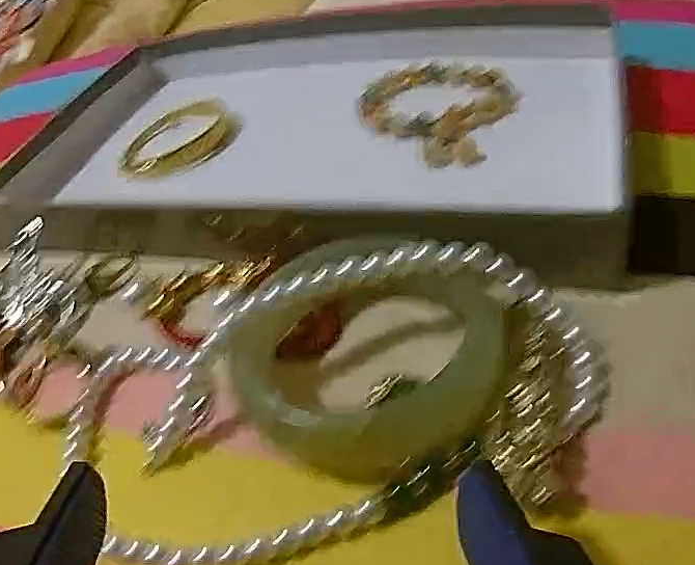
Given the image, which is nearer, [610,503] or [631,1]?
[610,503]

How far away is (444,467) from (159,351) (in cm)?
10.7

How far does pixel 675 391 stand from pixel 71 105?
33.4cm

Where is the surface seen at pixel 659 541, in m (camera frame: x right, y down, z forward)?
(0.077, 0.061, 0.132)

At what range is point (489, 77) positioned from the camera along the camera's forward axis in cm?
28.8

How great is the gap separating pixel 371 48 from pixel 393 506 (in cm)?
26.1

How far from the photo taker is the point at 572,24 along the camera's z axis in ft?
0.957

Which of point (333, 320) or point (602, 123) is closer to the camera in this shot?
point (333, 320)

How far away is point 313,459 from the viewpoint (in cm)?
15.9

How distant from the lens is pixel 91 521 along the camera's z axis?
0.323 feet

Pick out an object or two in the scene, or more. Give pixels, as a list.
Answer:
- pearl necklace (277, 544)
- jade bangle (370, 377)

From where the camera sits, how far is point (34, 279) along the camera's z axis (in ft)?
0.817

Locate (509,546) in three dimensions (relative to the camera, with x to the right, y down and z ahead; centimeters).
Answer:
(2.6, 4.0, 9.0)

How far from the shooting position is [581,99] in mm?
272

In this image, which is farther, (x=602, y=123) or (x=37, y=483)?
(x=602, y=123)

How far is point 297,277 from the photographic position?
0.591ft

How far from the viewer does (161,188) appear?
0.293m

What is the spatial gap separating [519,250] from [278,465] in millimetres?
96
